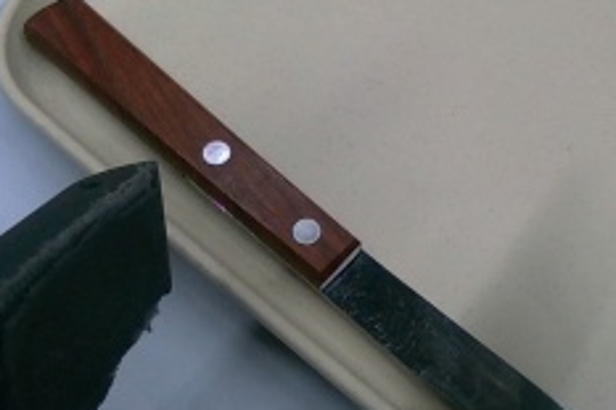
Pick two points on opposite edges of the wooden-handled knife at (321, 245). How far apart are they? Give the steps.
Real size ~ 1.3 cm
Opposite edges: (299, 272), (338, 226)
Apparent size = sqrt((338 - 299)**2 + (272 - 226)**2) = 60 px
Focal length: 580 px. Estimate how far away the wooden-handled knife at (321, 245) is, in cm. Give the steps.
Distance from the camera = focal length * real size / apparent size = 580 * 1.3 / 60 = 12.6 cm
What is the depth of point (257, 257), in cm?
12.6
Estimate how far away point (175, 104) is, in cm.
13.4
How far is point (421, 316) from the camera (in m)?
0.12
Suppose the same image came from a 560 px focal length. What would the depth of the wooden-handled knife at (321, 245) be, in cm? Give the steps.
Distance from the camera = focal length * real size / apparent size = 560 * 1.3 / 60 = 12.1 cm
